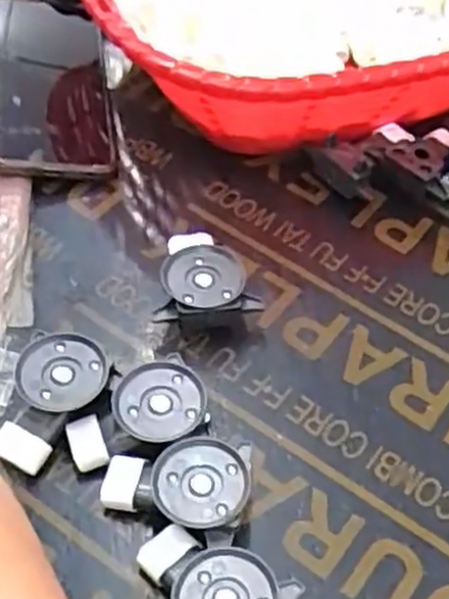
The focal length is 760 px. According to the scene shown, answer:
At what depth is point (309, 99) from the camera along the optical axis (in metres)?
0.41

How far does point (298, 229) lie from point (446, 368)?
0.12m

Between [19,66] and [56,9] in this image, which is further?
[19,66]

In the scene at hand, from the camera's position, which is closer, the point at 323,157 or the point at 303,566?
the point at 303,566

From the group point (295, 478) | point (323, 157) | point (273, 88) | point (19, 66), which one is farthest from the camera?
point (19, 66)

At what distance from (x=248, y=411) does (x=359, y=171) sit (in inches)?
6.66

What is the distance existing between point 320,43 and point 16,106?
27.8 centimetres

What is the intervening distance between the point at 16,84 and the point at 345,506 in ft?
1.60

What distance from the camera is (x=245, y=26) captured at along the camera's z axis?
0.57 m

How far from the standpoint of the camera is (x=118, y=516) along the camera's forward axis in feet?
1.14

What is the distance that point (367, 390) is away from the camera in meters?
0.39

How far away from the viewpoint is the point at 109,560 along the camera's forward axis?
333mm

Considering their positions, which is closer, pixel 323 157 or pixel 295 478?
pixel 295 478

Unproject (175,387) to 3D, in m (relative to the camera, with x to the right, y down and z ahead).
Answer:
(-0.023, 0.043, 0.362)

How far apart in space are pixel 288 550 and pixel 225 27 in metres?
0.38

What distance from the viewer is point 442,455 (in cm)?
37.1

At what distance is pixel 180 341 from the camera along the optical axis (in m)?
0.41

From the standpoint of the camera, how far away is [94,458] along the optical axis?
0.35 metres

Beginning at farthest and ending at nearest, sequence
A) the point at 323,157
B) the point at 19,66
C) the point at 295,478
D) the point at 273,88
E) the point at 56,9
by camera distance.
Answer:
1. the point at 19,66
2. the point at 56,9
3. the point at 323,157
4. the point at 273,88
5. the point at 295,478

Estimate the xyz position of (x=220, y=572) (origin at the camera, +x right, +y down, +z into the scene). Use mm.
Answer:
(-2, 115, 306)

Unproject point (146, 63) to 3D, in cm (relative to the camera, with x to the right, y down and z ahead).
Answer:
(-4.0, -12.0, 41.7)

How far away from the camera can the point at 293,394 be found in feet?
1.28

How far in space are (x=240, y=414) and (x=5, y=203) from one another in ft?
0.62
